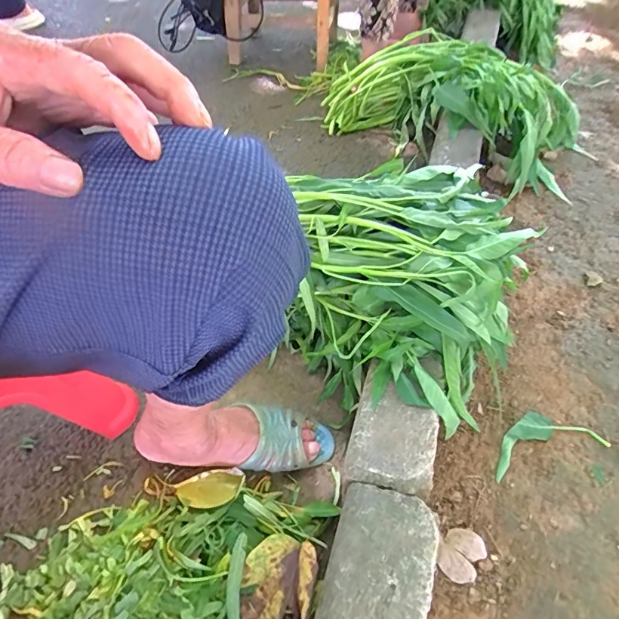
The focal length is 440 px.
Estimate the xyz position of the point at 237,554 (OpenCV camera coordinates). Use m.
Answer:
(-0.079, 0.269, 0.478)

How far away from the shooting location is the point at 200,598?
1.460 ft

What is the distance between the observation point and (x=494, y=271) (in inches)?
18.97

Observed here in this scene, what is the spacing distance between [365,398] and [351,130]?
771mm

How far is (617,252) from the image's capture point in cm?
78.5

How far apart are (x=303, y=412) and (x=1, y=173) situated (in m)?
0.475

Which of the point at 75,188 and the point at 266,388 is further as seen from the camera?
the point at 266,388

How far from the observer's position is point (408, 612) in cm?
35.3

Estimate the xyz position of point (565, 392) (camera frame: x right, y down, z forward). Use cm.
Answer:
(34.7, 11.2, 59.0)

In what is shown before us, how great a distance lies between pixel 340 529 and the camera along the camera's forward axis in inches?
15.86

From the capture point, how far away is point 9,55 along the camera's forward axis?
17.1 centimetres

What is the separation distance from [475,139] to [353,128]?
0.353 metres

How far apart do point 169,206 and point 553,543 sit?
51.9cm

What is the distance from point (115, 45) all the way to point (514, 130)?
854 mm

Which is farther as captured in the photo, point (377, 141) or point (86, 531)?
point (377, 141)

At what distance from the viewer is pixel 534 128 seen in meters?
0.831

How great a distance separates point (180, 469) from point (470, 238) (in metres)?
0.455

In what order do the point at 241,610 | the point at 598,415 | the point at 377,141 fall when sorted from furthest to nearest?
1. the point at 377,141
2. the point at 598,415
3. the point at 241,610

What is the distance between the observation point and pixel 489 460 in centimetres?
52.6

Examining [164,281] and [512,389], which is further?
[512,389]

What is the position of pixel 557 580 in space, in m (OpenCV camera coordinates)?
(0.258, 0.282, 0.454)

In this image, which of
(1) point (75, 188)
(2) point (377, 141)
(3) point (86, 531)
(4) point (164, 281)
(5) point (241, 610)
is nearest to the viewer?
(1) point (75, 188)

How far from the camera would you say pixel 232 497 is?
532mm
